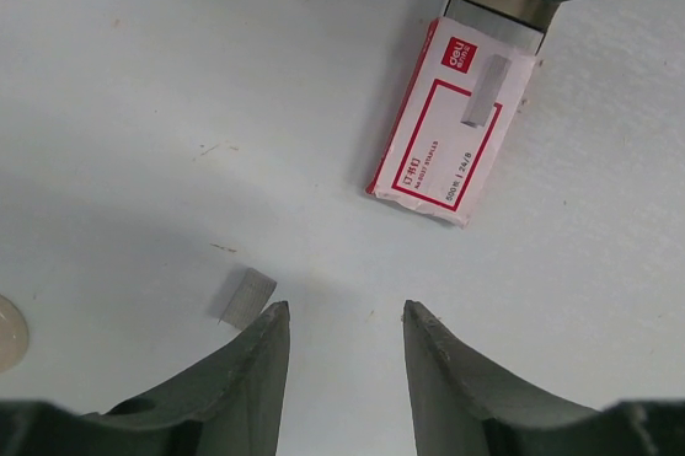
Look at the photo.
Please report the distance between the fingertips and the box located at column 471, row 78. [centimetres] 8.7
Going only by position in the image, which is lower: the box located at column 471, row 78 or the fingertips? the fingertips
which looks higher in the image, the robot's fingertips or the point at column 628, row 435 the robot's fingertips
